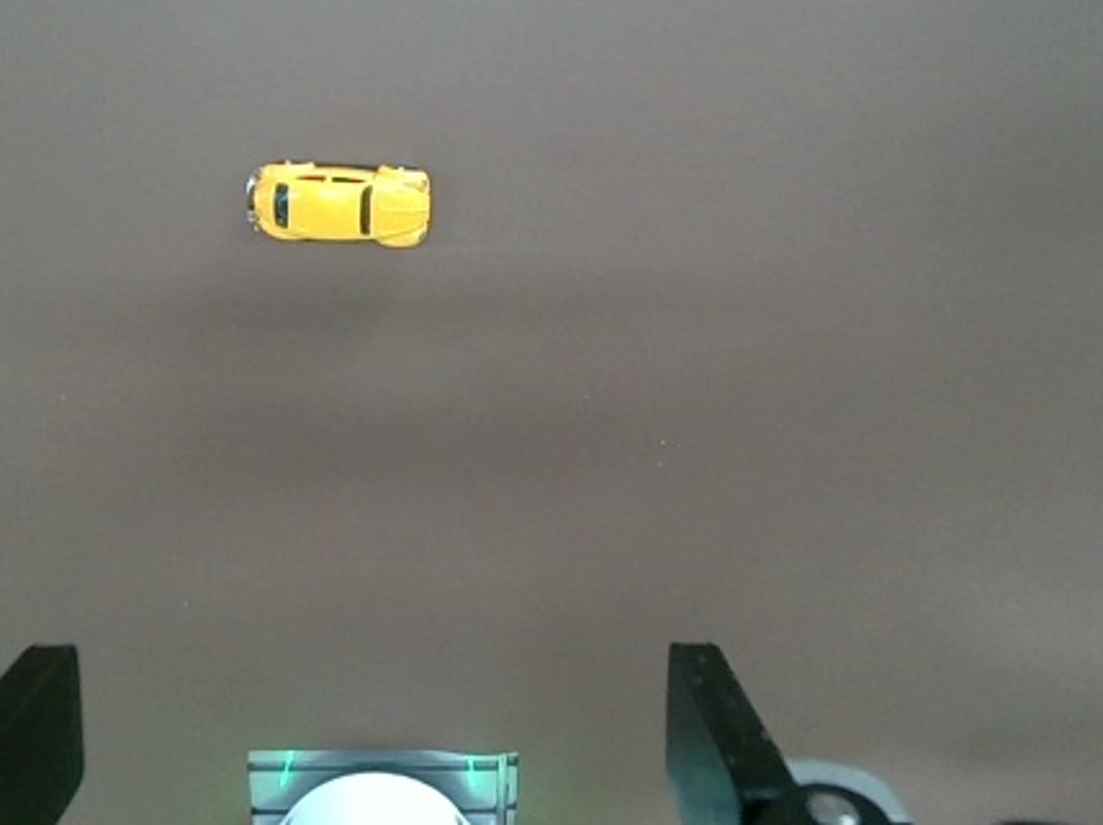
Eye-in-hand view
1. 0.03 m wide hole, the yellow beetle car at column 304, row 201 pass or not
No.
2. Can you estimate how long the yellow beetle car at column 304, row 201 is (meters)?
Roughly 0.109 m.
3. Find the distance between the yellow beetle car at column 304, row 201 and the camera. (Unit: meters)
Roughly 0.581 m.
